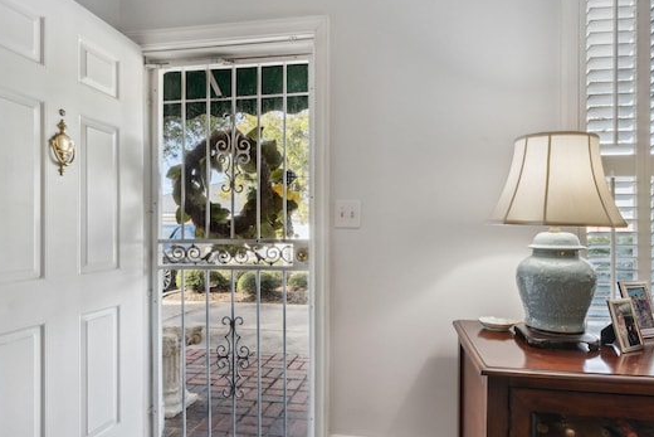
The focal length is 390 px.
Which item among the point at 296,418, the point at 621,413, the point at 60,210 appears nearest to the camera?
the point at 621,413

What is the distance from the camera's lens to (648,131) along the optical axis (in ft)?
4.72

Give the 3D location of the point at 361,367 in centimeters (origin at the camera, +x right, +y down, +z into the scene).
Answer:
(15, 62, 162)

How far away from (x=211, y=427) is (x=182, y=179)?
117 cm

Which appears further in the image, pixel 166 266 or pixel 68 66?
pixel 166 266

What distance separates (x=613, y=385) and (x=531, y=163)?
63cm

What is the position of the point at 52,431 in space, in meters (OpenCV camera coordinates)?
(-0.93, 0.72, 1.39)

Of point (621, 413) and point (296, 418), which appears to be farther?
point (296, 418)

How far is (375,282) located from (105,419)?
122 cm

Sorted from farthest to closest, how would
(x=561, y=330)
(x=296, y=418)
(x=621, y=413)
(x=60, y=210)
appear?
1. (x=296, y=418)
2. (x=60, y=210)
3. (x=561, y=330)
4. (x=621, y=413)

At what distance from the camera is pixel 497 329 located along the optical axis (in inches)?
51.4

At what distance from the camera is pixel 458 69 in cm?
157

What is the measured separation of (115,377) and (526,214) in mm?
1704

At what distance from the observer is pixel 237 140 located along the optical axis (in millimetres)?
1856

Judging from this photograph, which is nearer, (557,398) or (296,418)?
(557,398)

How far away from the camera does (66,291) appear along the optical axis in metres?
1.45

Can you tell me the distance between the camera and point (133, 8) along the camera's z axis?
189 centimetres

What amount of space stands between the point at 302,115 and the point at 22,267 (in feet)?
3.84

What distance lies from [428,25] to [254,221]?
1111 millimetres

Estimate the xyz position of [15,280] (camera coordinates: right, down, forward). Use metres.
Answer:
(-0.96, 0.19, 1.27)

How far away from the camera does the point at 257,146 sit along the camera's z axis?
1.83 m

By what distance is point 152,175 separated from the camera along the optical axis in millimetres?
1918

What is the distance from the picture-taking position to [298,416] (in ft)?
5.99
